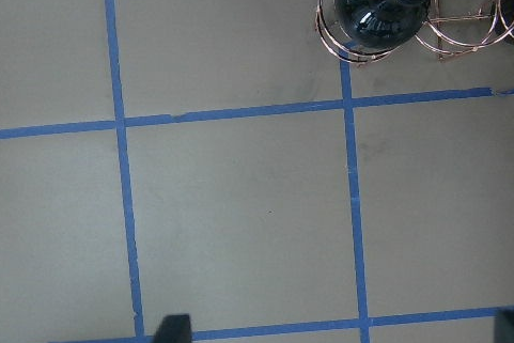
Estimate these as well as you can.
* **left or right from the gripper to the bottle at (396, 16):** right
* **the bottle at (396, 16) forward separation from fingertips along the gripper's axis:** 7.8 inches
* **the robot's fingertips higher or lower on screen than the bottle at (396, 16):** lower
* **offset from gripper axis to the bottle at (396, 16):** 2.1 inches right / 4.8 inches up
